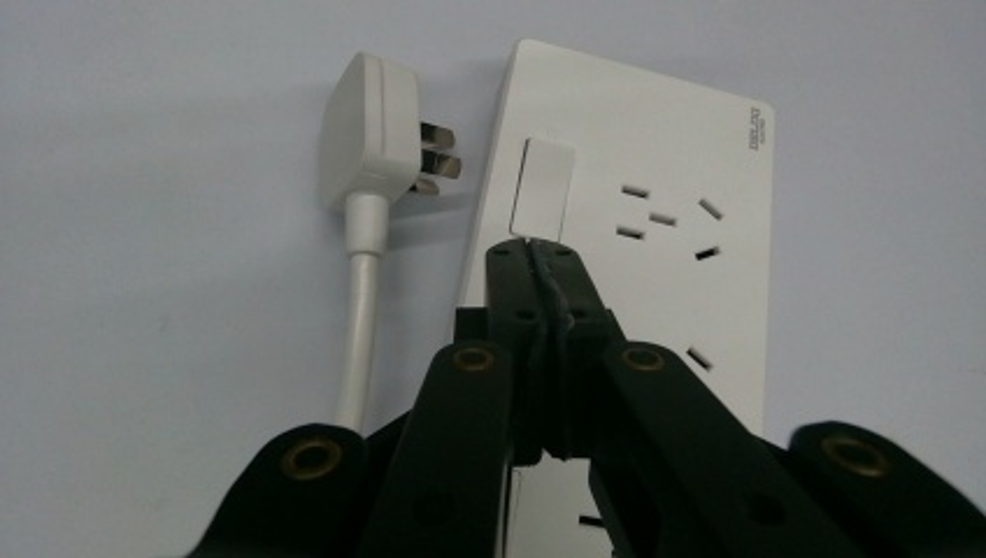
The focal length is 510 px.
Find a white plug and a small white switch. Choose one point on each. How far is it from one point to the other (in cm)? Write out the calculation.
White plug: at (377, 136), depth ≈ 12.5 cm
Small white switch: at (549, 156), depth ≈ 14.3 cm
Gap in the image plane ≈ 4.5 cm
Depth gap = 14.3 − 12.5 = 1.8 cm
Straight-line distance = √(gap in the image plane² + depth gap²) = √(4.5² + 1.8²) = 4.8 cm
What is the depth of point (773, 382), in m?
0.16
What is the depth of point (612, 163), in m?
0.15
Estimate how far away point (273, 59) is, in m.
0.16
